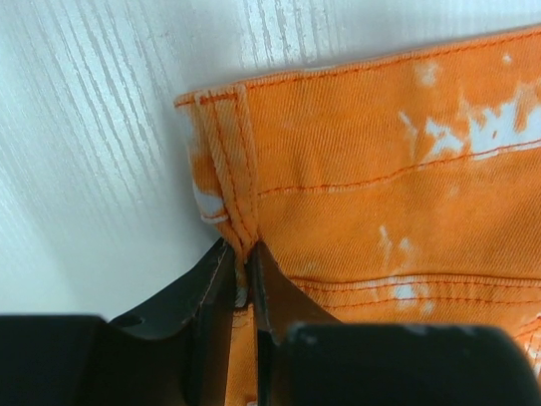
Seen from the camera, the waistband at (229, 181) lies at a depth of 0.131 meters.
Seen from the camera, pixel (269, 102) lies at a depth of 0.128 meters.
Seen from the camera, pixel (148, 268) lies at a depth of 0.149 meters.
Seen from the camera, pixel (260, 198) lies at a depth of 0.137 meters.
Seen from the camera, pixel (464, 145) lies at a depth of 0.139 meters.
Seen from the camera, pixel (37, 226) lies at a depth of 0.137 meters.
